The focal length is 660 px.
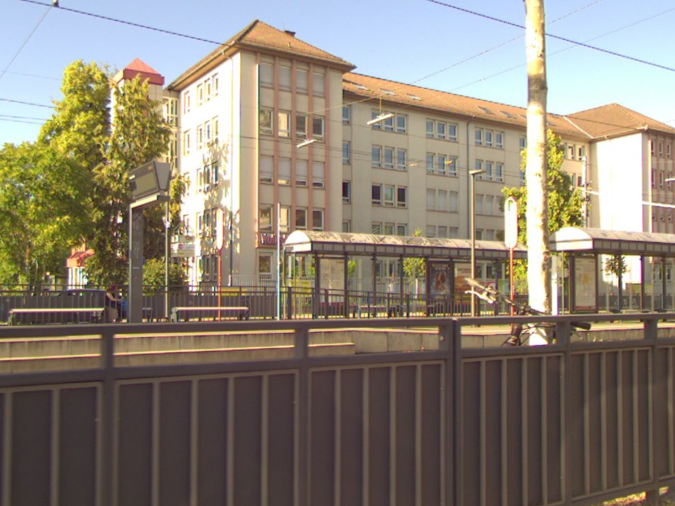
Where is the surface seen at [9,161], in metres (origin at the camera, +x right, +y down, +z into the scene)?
(-18.54, -4.98, 35.50)

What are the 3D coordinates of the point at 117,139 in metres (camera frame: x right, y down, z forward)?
(-15.37, -7.59, 44.74)

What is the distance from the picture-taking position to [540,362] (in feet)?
10.0

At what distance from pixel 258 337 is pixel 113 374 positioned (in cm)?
378

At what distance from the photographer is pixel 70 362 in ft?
35.4

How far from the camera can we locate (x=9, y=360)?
10184 millimetres

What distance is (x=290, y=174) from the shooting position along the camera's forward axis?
4671 centimetres

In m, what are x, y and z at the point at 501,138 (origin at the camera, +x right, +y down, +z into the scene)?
(16.18, -11.04, 68.41)

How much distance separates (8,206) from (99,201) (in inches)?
261

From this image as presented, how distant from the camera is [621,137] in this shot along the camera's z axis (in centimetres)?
7299

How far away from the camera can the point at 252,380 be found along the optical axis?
31.0 feet

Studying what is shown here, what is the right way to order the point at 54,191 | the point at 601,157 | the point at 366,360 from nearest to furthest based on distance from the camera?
1. the point at 366,360
2. the point at 54,191
3. the point at 601,157

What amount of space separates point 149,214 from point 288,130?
38.2 ft

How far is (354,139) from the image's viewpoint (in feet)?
188

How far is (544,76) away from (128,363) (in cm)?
933

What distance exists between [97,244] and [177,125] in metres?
15.0

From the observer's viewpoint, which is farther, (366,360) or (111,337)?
(366,360)

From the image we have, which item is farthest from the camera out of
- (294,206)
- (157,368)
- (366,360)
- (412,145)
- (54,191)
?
(412,145)

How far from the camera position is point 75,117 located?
51.0m

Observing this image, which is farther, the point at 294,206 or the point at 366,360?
the point at 294,206

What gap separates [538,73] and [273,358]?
933cm

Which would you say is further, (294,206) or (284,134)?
(294,206)

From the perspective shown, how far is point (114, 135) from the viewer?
147 ft
